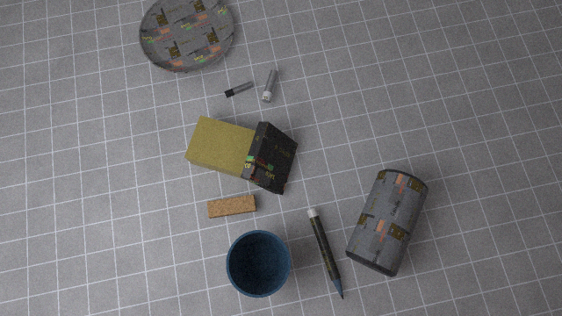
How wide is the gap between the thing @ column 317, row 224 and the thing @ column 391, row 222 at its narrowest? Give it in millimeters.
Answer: 18
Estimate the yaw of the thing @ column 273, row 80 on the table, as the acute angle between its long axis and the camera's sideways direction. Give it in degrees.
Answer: 74
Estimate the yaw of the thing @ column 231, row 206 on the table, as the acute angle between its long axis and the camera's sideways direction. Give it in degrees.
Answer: 9
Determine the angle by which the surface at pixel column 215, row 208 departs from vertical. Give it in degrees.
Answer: 90
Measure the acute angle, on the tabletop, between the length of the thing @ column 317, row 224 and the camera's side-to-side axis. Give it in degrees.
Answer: 72
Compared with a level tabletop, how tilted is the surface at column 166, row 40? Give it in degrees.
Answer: 0
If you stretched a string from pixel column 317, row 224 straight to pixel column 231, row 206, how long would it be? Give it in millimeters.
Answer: 118
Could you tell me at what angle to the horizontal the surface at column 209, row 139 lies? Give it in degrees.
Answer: 0
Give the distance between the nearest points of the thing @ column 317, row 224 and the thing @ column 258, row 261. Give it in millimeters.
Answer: 51
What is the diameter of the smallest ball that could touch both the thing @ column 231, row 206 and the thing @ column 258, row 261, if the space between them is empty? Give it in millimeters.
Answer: 38
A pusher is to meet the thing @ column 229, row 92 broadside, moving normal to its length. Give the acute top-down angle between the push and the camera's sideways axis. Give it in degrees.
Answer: 69
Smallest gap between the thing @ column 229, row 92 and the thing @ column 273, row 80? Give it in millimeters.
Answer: 18
